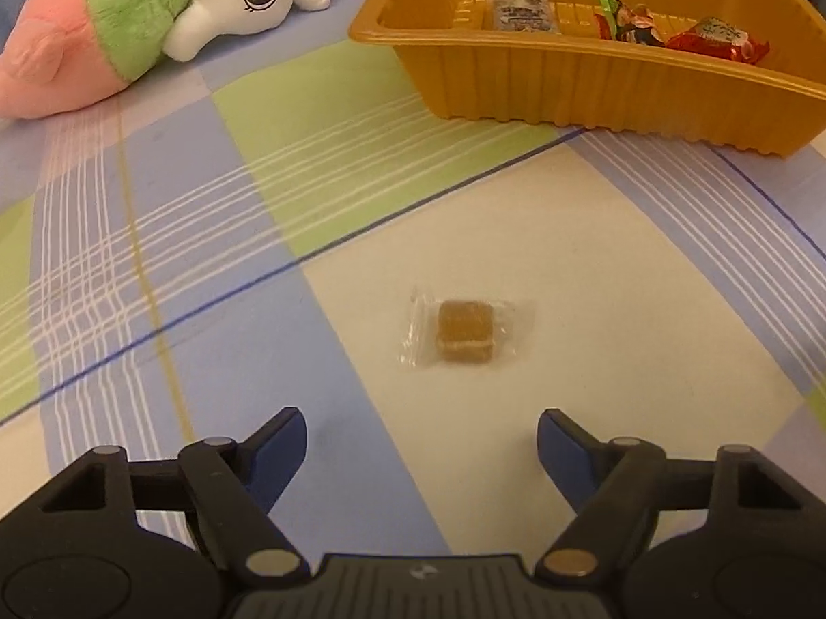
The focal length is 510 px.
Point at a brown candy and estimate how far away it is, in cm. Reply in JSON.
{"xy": [465, 324], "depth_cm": 18.6}
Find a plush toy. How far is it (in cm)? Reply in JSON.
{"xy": [163, 5], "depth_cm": 29.3}
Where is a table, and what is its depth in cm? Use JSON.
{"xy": [573, 217], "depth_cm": 22.2}
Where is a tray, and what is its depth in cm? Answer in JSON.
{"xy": [614, 87], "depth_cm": 21.4}
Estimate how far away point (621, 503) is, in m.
0.074
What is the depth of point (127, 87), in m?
0.341
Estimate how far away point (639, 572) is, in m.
0.055
